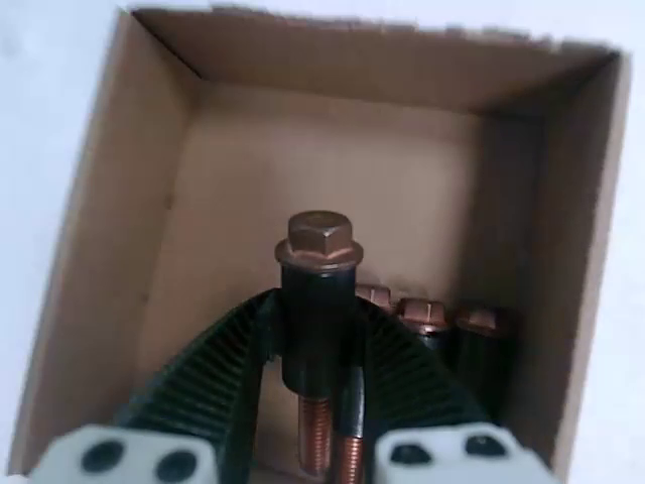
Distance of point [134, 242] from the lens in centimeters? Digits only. 17.3
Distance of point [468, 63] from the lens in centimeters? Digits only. 14.1
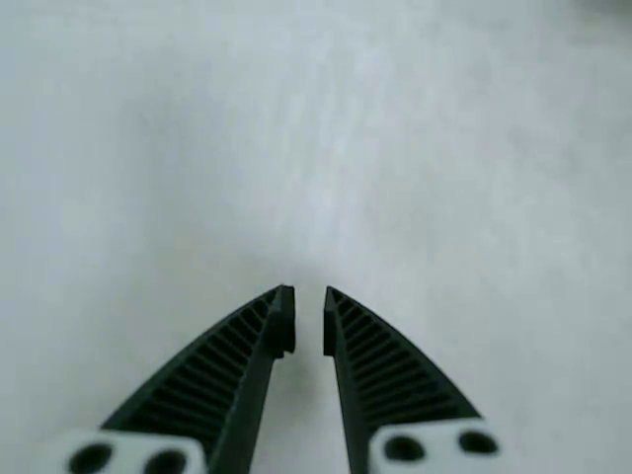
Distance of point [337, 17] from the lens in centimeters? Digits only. 16.8
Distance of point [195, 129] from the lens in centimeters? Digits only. 17.6
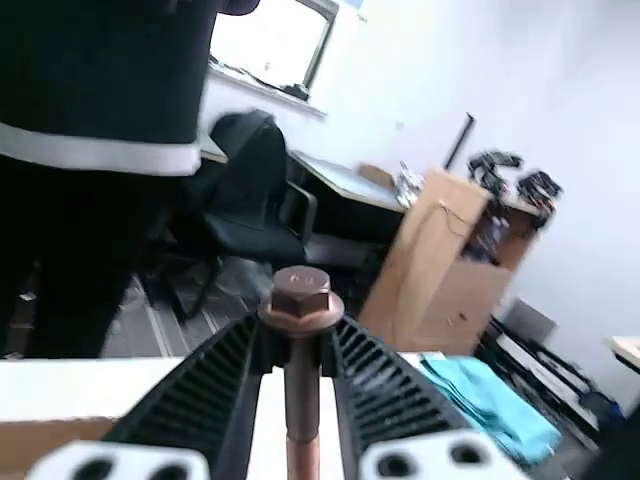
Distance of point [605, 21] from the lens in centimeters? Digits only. 246.1
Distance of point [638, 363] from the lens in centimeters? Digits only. 125.3
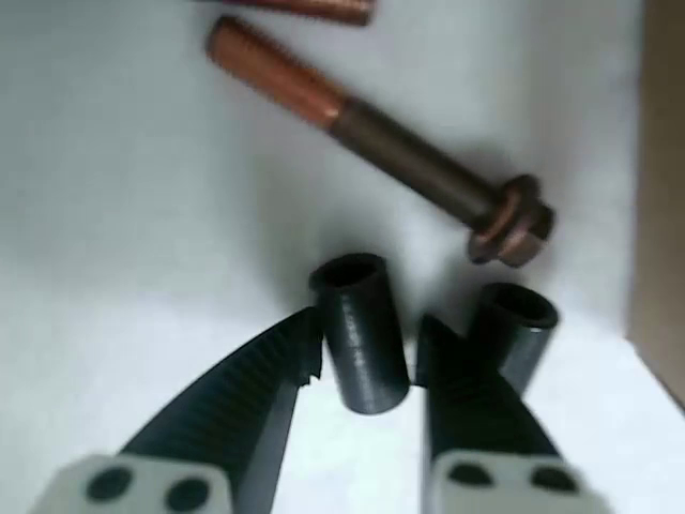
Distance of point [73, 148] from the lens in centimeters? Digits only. 10.3
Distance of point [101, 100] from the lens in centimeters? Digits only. 9.9
